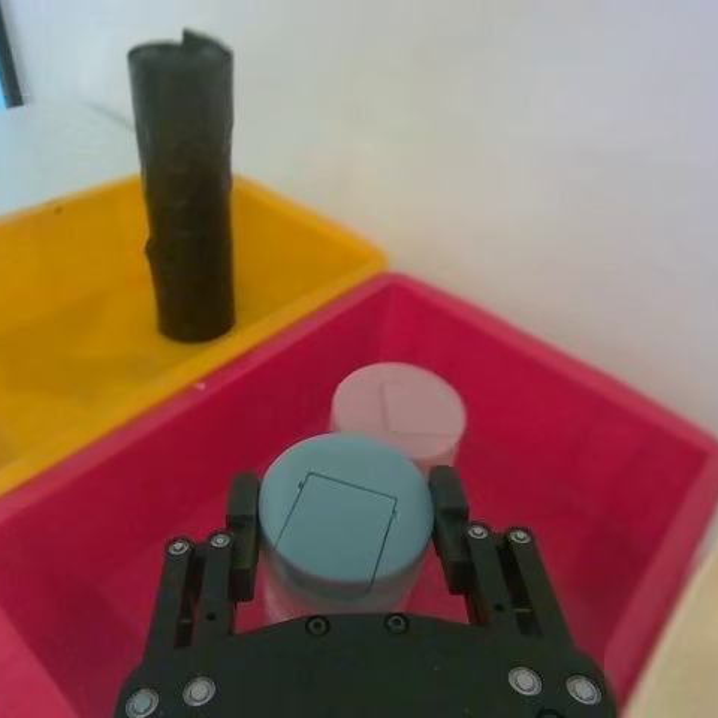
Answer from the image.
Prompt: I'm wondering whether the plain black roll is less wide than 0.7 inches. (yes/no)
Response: No.

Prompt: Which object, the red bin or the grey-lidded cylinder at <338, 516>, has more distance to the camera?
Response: red bin

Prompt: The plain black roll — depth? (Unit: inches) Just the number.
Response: 11.5

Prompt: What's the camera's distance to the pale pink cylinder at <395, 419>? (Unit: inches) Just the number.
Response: 8.5

